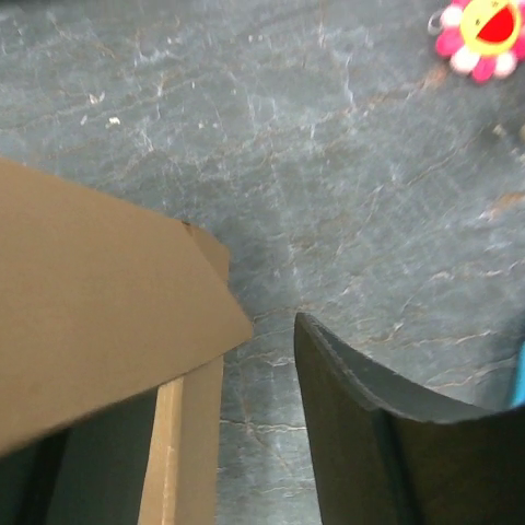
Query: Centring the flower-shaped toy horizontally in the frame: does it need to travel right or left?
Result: Left
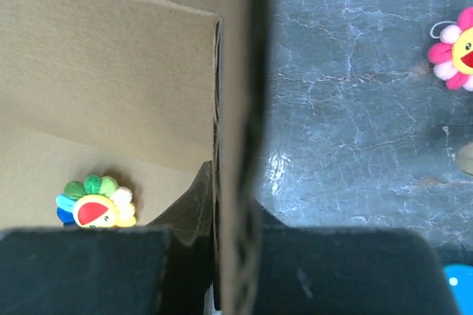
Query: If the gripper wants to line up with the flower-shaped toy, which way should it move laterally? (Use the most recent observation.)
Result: Left
